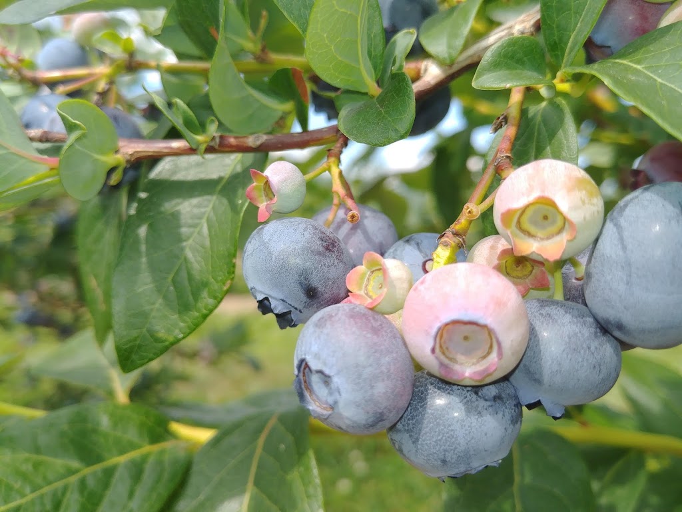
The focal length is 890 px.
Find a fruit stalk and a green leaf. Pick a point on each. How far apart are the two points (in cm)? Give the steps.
Fruit stalk: pixel (482, 186), depth ≈ 10.9 cm
Green leaf: pixel (178, 253), depth ≈ 14.2 cm
Difference across the image ≈ 4.4 cm
Depth difference = 14.2 − 10.9 = 3.3 cm
Straight-line distance = √(difference across the image² + depth difference²) = √(4.4² + 3.3²) = 5.5 cm
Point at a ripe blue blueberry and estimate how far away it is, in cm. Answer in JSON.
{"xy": [457, 427], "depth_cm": 10.6}
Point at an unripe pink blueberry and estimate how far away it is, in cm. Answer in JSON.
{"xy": [465, 324], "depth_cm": 10.0}
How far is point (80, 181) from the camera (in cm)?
12.8
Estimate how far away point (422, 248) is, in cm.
11.8
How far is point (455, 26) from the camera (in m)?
0.123
